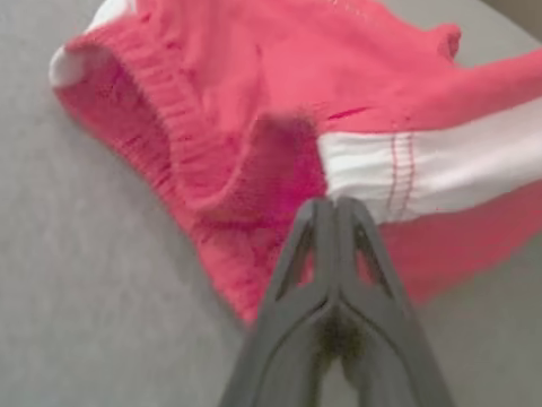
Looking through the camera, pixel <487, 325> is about 225 mm away.
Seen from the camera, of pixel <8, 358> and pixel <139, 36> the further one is pixel <139, 36>.
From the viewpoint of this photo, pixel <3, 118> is 211 mm away.
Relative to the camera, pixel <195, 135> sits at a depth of 179 mm.
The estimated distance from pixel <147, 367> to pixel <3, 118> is 110 mm.
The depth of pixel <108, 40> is 198 mm.
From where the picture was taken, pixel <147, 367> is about 165 mm away.
